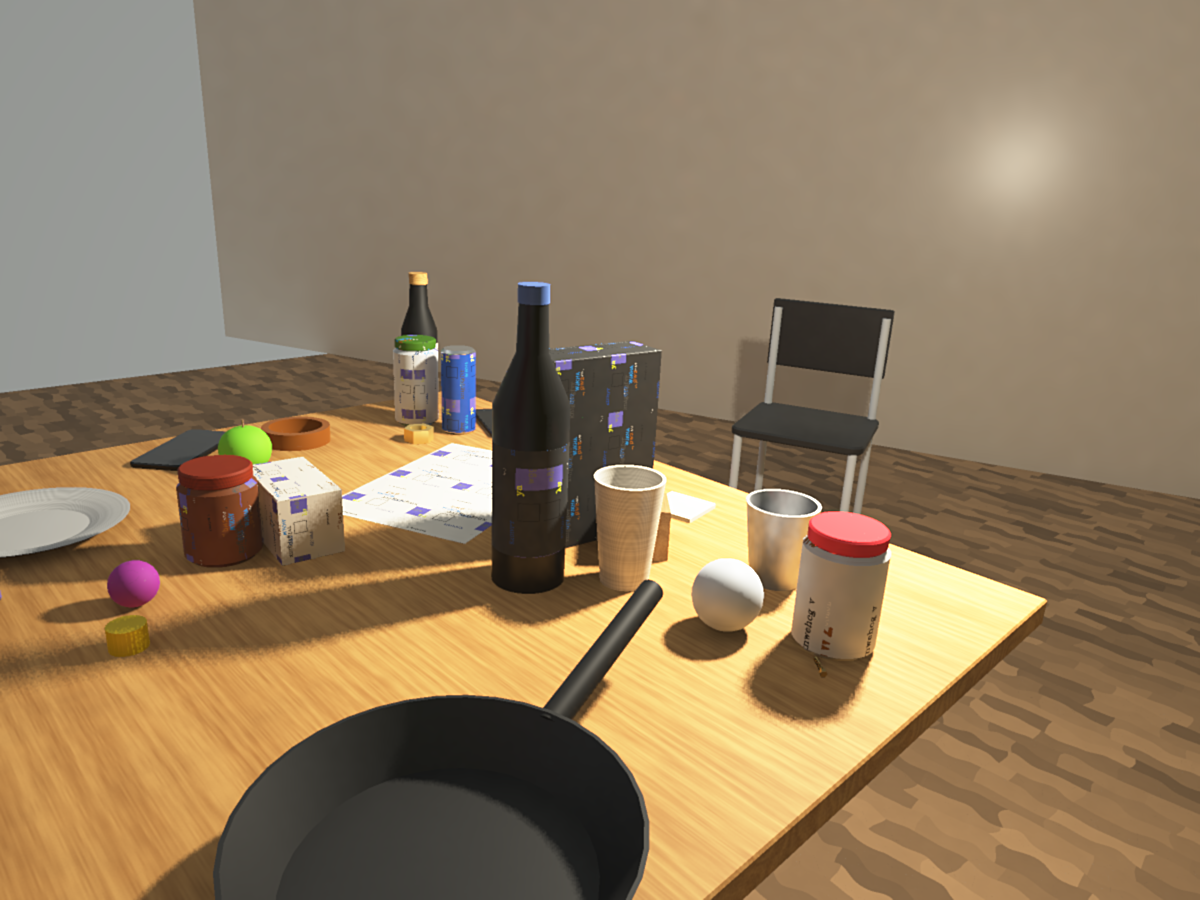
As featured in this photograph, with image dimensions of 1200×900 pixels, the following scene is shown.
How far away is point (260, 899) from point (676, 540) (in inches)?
23.60

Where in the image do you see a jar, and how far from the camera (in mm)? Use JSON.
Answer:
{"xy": [219, 510], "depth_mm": 831}

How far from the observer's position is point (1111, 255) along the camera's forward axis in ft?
11.85

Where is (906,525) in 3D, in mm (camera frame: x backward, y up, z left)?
(-3264, -296, -1200)

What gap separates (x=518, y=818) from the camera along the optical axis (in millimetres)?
538

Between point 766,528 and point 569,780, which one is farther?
point 766,528

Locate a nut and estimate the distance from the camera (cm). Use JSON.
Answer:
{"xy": [418, 434], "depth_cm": 125.6}

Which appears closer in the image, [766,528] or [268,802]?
[268,802]

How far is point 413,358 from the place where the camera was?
1303 mm

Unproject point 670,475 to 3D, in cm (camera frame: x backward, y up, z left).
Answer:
(-118.1, -3.6, -10.0)

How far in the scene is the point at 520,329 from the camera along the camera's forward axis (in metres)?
0.78

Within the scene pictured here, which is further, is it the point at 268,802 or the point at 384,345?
the point at 384,345

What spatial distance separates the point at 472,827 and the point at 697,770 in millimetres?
165

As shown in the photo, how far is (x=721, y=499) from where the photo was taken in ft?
3.61

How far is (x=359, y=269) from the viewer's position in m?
5.39

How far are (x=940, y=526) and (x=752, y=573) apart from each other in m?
2.78

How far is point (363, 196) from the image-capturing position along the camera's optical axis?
522.6 centimetres

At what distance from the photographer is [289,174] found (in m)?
5.43

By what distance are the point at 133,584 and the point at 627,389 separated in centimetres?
51.8
